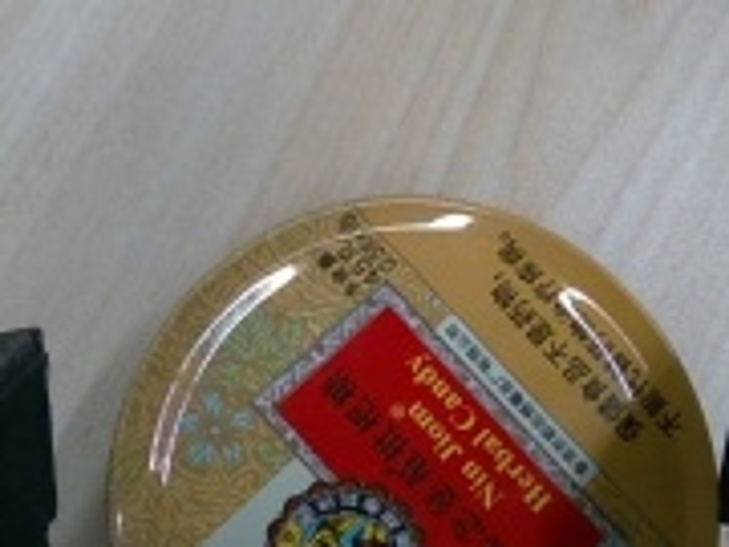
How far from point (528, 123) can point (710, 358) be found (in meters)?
0.045

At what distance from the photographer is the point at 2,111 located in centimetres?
12.8

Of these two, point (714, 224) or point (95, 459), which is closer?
point (95, 459)

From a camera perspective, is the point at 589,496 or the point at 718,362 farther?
the point at 718,362

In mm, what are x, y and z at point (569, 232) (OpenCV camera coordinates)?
(31, -6, 136)

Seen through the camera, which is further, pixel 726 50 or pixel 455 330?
pixel 726 50

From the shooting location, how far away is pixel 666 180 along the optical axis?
0.460 ft

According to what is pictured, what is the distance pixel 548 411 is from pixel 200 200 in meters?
0.059

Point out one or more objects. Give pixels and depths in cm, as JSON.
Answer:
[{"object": "round candy tin", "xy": [415, 508], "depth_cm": 9.9}]

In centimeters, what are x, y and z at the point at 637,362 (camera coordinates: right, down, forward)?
(3.3, 1.1, 10.7)

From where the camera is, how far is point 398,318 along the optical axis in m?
0.104

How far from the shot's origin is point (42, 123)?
12.8 cm

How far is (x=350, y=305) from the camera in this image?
10.4cm

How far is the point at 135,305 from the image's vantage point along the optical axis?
4.89 inches

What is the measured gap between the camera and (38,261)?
0.406 ft

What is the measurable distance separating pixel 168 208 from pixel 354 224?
35mm

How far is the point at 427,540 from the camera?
99 millimetres
